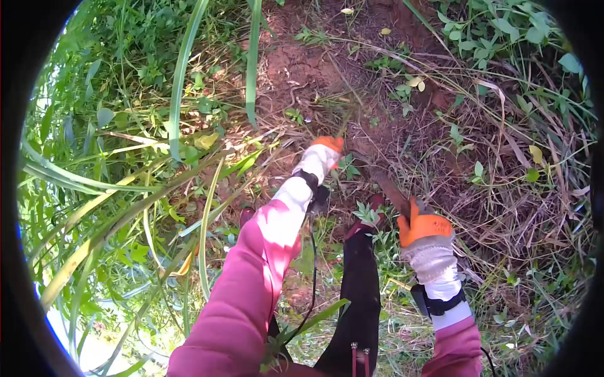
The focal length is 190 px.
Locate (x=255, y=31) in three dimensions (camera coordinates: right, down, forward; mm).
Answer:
(-48, -133, 121)

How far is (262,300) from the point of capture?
194mm

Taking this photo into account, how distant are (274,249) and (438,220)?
0.877 ft

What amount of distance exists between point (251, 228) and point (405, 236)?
0.842 feet

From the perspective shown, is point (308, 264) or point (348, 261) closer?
point (348, 261)

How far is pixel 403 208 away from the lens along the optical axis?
0.373 meters

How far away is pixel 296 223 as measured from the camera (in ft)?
1.085

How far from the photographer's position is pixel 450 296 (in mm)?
209

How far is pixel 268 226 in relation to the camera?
11.22 inches

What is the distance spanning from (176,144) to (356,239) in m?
0.677

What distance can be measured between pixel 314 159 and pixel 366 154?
34.9 centimetres

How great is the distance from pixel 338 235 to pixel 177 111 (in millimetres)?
769

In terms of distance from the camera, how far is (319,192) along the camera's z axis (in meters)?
0.424

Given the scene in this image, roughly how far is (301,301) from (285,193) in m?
1.091

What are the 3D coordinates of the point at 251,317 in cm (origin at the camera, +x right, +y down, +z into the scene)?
(-6.4, 13.9, 16.3)

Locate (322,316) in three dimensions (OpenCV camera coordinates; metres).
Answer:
(0.022, 0.286, 0.356)

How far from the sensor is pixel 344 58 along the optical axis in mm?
582

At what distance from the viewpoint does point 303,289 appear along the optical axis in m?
1.104

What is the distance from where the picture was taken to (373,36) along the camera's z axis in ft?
1.704
